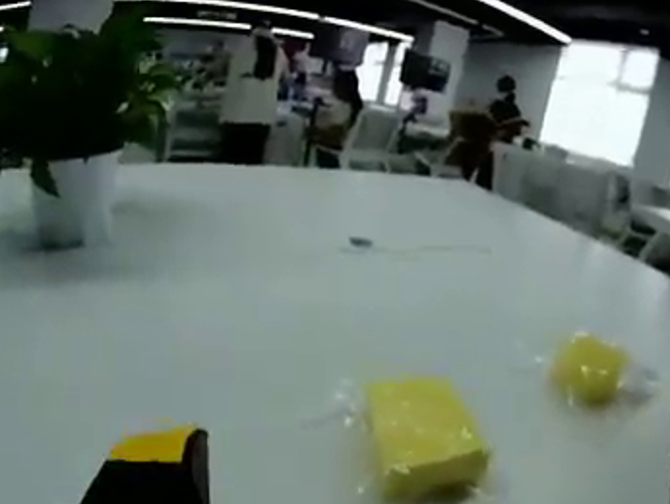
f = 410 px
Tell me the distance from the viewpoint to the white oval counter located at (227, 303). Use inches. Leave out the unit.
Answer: 17.7
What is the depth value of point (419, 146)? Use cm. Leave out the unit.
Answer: 385.8
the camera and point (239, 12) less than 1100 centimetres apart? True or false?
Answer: true
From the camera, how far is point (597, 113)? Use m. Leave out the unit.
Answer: 4.250
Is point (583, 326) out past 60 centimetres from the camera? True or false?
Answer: false
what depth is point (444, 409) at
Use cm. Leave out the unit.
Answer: 26.8
